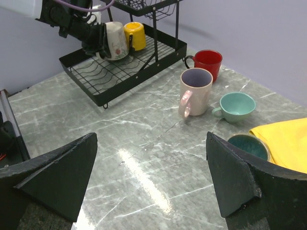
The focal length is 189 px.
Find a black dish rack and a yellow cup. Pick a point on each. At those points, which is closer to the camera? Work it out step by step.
Black dish rack: pixel (144, 76), depth: about 65.0 cm
Yellow cup: pixel (135, 35), depth: about 73.5 cm
Comparison: 65.0 < 73.5
Answer: black dish rack
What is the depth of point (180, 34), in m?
0.84
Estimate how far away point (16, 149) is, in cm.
52.4
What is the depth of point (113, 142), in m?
0.53
